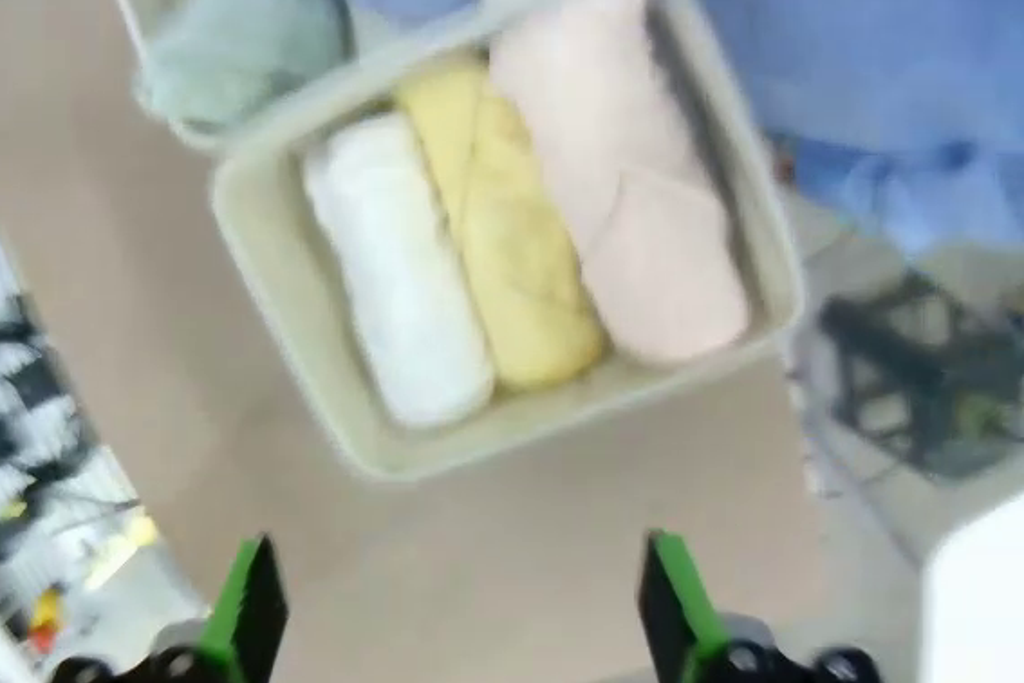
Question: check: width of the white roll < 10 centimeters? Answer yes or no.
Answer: yes

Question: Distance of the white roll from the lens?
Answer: 41 centimeters

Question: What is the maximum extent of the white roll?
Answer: 20 centimeters

